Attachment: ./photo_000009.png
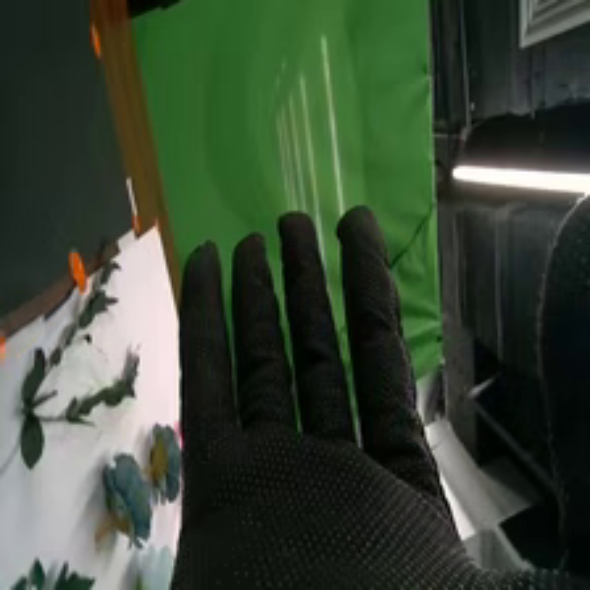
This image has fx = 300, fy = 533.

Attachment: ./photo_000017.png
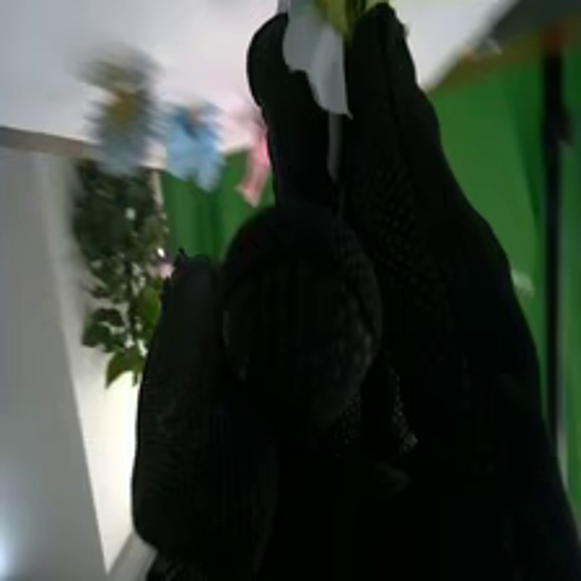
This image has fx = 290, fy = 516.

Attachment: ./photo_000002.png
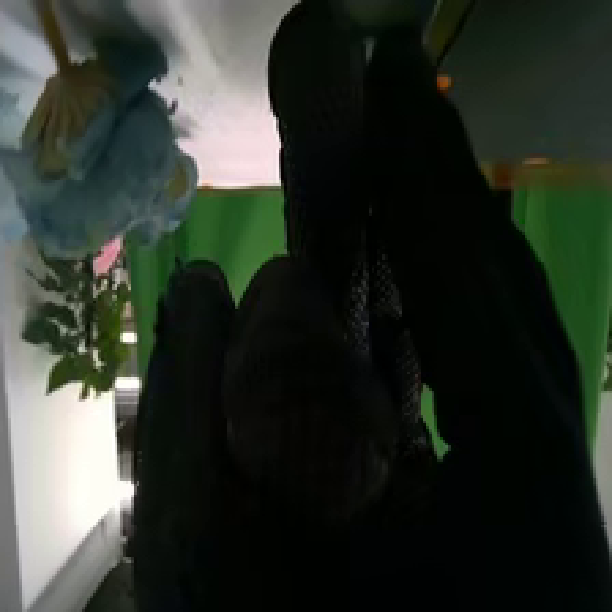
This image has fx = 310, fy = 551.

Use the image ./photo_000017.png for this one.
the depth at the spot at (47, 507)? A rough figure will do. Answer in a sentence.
Seen from the camera, the spot at (47, 507) lies at a depth of 234 cm.
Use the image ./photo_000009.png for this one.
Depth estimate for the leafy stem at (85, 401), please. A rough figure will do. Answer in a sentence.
The depth at the leafy stem at (85, 401) is 21 cm.
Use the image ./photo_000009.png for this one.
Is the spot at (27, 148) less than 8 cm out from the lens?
no
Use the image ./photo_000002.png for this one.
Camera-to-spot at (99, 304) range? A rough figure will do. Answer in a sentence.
Seen from the camera, the spot at (99, 304) lies at a depth of 240 cm.
